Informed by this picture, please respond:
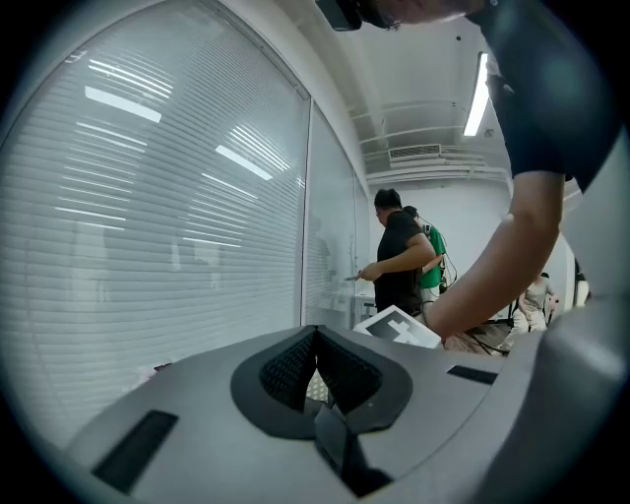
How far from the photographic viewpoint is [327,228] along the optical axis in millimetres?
994

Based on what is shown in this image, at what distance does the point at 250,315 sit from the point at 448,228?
3162 mm

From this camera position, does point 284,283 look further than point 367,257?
No

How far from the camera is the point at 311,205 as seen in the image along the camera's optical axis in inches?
32.25

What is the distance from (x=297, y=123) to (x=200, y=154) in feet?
2.15

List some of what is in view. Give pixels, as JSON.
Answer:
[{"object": "cloth", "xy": [339, 448]}]

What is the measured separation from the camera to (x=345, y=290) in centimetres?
129.2

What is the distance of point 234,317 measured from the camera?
42.8 centimetres

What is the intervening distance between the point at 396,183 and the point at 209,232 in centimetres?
317.2

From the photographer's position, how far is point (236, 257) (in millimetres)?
447

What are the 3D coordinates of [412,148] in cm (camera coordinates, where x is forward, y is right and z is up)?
(178.3, 150.5, 161.7)

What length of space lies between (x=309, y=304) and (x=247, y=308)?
37.9 cm

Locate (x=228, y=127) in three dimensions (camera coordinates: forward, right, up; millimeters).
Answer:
(381, -302, 434)

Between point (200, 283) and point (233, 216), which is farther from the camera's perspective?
point (233, 216)

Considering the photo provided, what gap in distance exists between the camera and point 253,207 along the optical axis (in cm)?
50.1

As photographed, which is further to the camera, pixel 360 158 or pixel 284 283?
pixel 360 158

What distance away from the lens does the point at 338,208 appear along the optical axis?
1185 mm

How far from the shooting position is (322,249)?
3.031 ft
